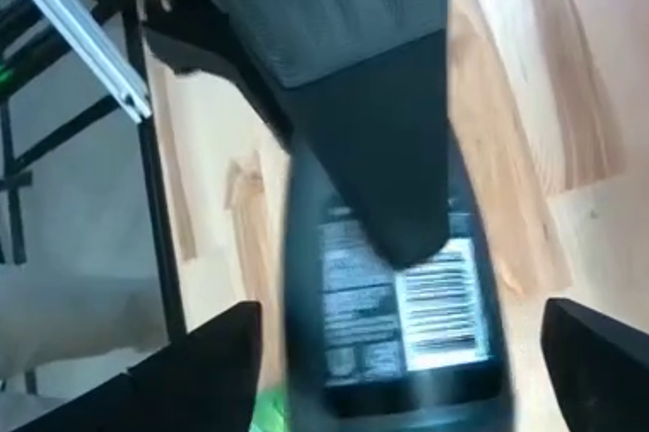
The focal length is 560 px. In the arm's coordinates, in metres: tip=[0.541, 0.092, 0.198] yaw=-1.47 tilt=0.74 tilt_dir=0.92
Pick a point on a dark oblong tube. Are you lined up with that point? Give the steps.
Dark oblong tube: at (400, 301)
Where the gripper would land if lowered vertically: (414, 331)
Error right in the image ≈ 0.006 m (as if seen from straight overhead; perspective puts the point's pixel left of the landing spot)
Error up in the image ≈ 0.006 m
Image right, in the arm's axes = (cos(yaw), sin(yaw)) = (cos(-1.47), sin(-1.47)) = (0.101, -0.995)
Image up, in the arm's axes = (-sin(yaw), cos(yaw)) = (0.995, 0.101)
Move = error right × image right + error up × image up = 0.006 × (0.101, -0.995) + 0.006 × (0.995, 0.101) = (0.007, -0.005) m
New position = tip + move = (0.541, 0.092) + (0.007, -0.005) = (0.548, 0.087) m
Length of the move = √(0.007² + (-0.005)²) = 0.009 m
Lined up (within 0.02 m)? 0.009 < 0.02, so yes
